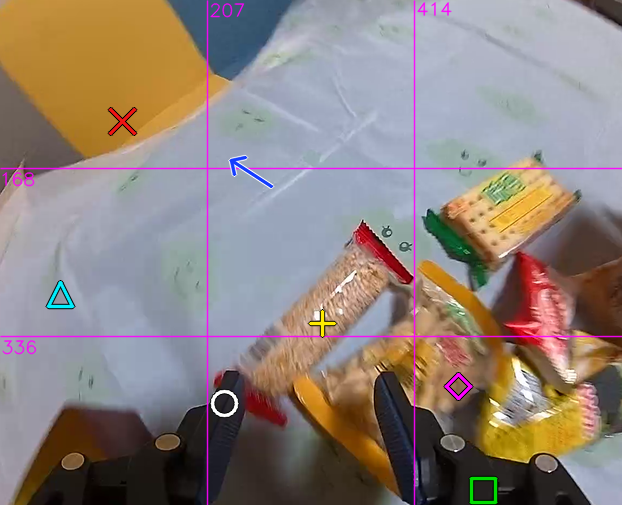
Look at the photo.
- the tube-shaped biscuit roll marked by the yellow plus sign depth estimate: 159 millimeters
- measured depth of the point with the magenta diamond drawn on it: 125 millimeters
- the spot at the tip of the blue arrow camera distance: 263 millimeters
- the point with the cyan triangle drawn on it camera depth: 246 millimeters
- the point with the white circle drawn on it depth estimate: 88 millimeters
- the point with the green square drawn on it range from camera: 52 millimeters
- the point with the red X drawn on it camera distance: 668 millimeters
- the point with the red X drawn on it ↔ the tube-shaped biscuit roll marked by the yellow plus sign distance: 777 millimeters
